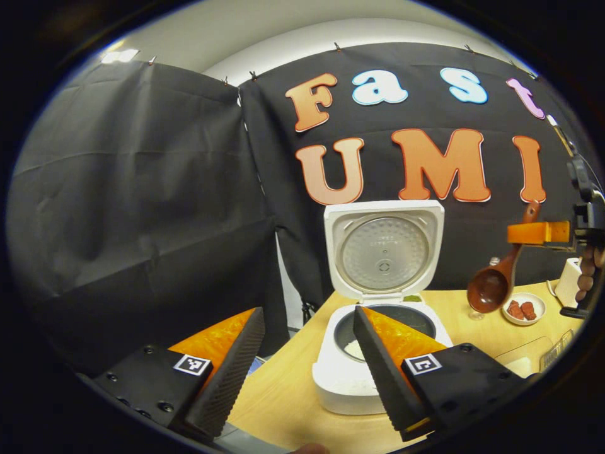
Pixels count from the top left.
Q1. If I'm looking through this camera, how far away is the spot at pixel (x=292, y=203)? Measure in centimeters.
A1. roughly 103.9 cm

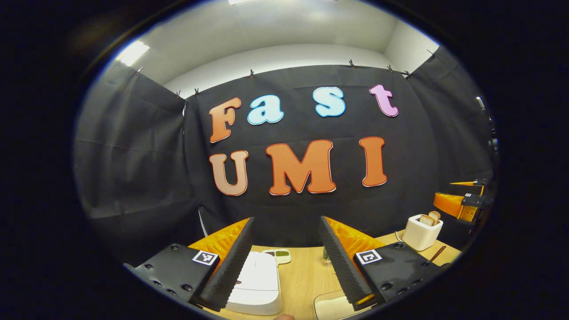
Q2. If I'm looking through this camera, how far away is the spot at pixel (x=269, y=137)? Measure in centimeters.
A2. roughly 79.4 cm

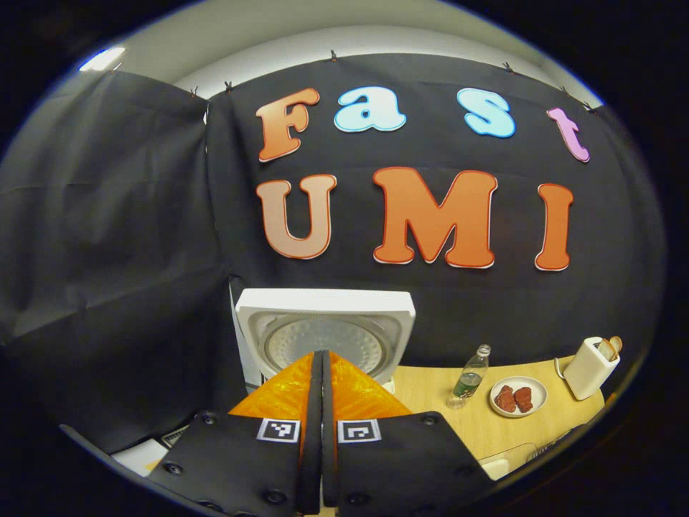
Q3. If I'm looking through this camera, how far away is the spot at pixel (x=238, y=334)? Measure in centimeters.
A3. roughly 100.7 cm

